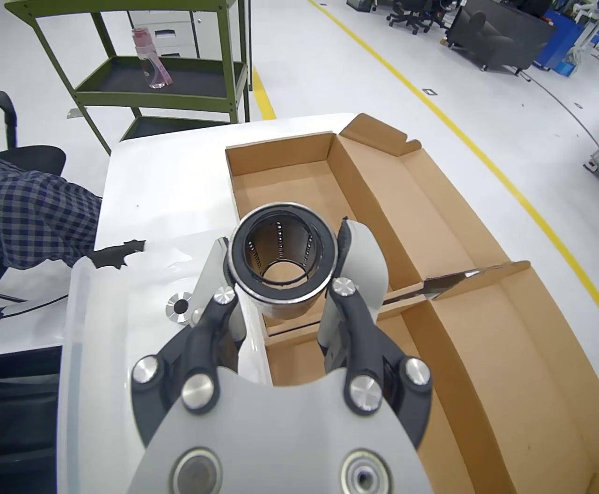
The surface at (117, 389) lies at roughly 10.4 inches from the camera.
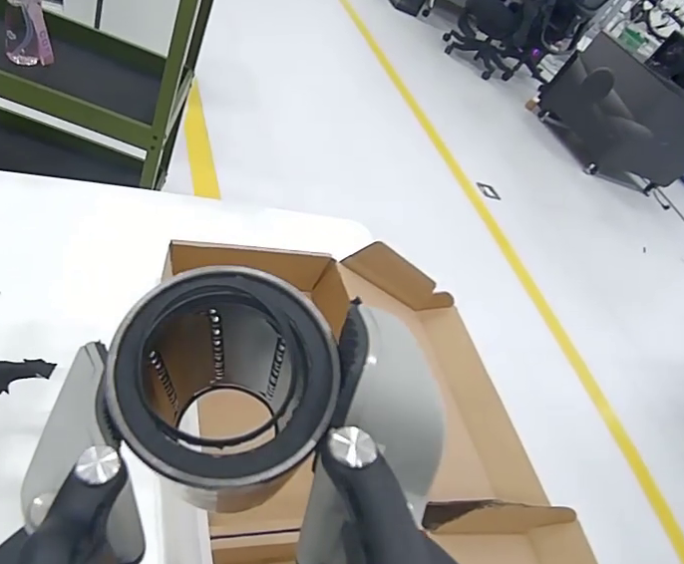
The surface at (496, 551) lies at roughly 19.0 inches from the camera.
